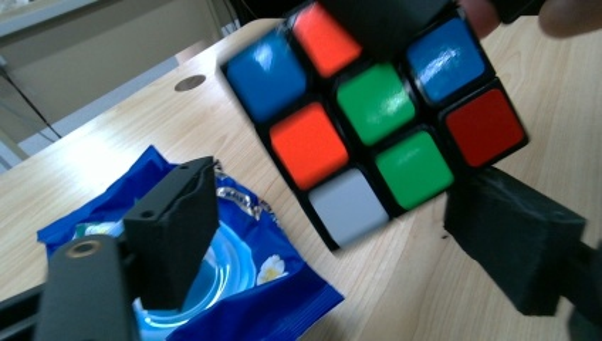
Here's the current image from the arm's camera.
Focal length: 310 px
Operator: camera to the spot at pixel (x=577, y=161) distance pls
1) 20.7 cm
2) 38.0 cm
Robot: 1
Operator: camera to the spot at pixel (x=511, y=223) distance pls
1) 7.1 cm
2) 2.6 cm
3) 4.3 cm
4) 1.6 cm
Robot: 1
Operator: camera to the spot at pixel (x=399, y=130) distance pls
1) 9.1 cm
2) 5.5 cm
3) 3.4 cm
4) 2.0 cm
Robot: 1
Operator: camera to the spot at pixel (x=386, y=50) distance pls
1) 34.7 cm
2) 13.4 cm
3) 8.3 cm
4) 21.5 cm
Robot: 3
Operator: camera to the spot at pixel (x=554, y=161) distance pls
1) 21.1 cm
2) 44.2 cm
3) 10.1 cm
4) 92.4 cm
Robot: 1
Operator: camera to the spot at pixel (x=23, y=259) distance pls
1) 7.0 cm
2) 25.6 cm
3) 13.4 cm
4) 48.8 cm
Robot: 2
